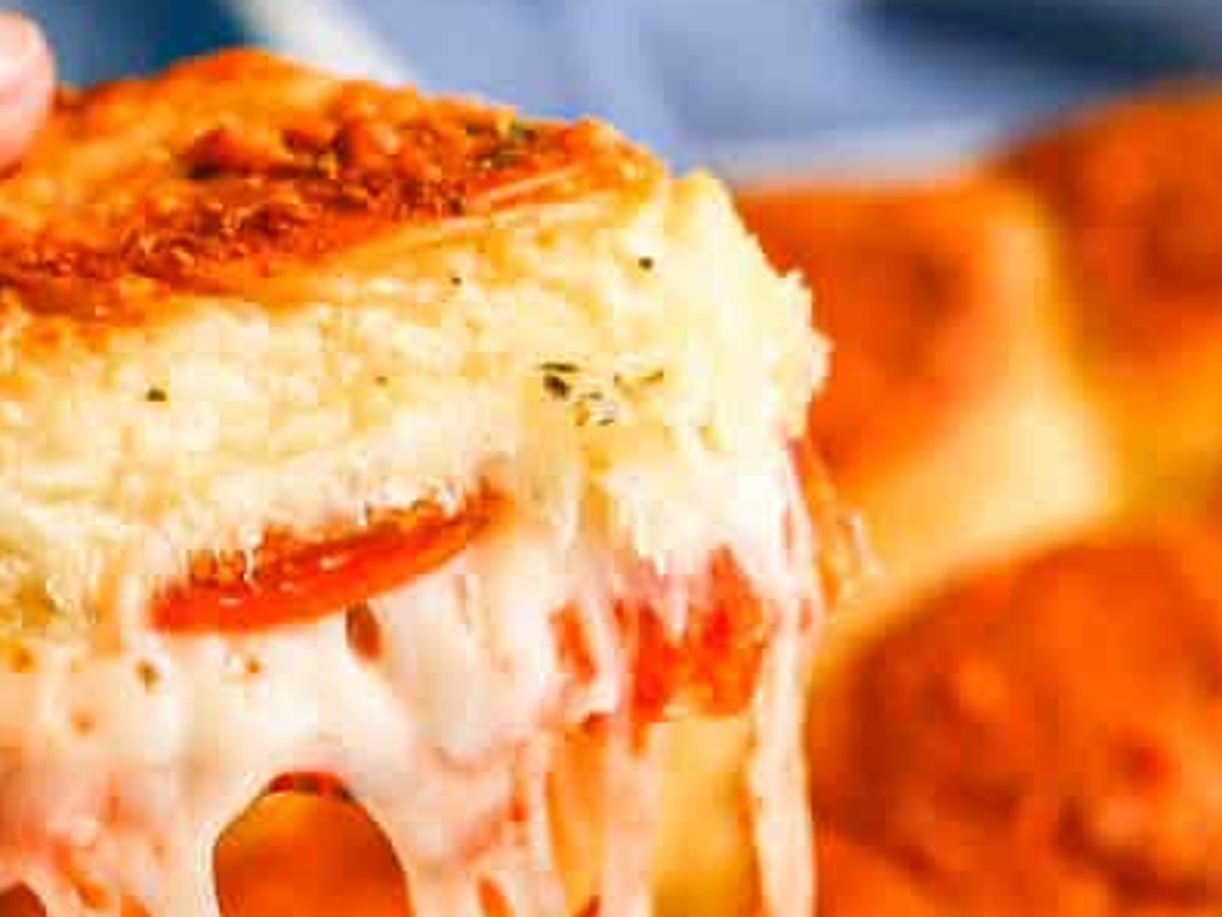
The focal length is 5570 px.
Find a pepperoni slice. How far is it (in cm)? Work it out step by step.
Position in the image: (316, 572)
Endpoints: (152, 619), (489, 514)
Apparent span = √((489 - 152)² + (619 - 514)²) = 353 px
True span ≈ 1.8 cm
Depth = focal length × true span / apparent span = 5570 × 1.8 / 353 = 28.4 cm
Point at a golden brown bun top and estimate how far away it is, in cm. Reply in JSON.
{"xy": [171, 214], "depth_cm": 30.3}
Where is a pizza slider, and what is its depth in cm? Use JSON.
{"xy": [239, 582], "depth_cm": 28.8}
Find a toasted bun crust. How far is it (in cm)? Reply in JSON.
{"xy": [189, 375], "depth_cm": 28.7}
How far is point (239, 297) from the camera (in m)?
0.289
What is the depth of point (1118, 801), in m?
0.382
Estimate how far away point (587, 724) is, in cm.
30.1
